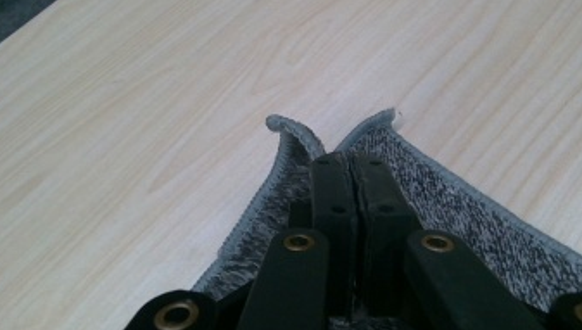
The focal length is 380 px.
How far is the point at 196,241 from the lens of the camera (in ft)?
0.588

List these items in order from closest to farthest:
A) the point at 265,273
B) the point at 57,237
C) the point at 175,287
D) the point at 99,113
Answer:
the point at 265,273
the point at 175,287
the point at 57,237
the point at 99,113

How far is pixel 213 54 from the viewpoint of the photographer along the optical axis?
22.4 cm

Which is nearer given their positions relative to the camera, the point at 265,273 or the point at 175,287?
the point at 265,273

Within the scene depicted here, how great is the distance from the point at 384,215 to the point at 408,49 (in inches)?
5.69

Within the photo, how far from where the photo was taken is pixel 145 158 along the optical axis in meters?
0.204

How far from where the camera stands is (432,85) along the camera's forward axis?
0.186 m

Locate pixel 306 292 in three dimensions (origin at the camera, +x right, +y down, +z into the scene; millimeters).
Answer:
(3, 21, 61)

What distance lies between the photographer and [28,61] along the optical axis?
9.96 inches

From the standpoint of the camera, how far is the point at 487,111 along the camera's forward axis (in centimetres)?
17.4

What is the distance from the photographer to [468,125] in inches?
6.84

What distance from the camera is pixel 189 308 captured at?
0.203 ft

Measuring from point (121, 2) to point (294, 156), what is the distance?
0.173 metres

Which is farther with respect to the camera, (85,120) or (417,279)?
(85,120)

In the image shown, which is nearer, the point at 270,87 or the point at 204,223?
the point at 204,223

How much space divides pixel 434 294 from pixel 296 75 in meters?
0.162

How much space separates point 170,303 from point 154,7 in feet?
0.772

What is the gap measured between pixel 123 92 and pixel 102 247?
0.091 metres

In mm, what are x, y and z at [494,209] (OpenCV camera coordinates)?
(86, 19, 153)

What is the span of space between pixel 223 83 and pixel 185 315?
0.551 ft

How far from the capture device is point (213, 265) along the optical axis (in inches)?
6.70

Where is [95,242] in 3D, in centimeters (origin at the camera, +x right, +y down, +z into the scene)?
(-9.6, 3.8, 19.0)

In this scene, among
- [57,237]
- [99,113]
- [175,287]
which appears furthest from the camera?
[99,113]
